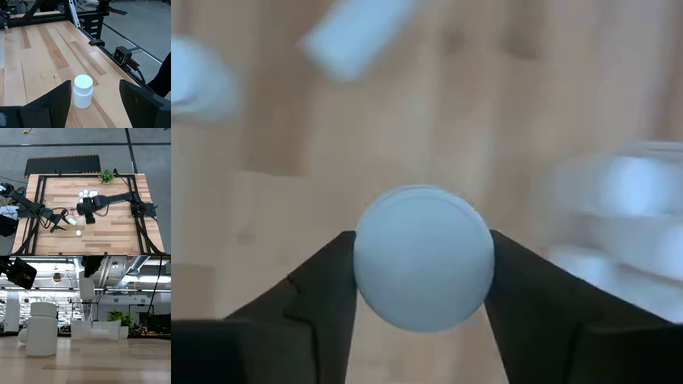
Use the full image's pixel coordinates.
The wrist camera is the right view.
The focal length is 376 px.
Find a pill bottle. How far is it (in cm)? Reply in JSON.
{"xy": [424, 257], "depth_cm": 9.1}
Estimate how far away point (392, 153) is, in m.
0.277
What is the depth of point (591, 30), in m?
0.285
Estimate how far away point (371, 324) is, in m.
0.281
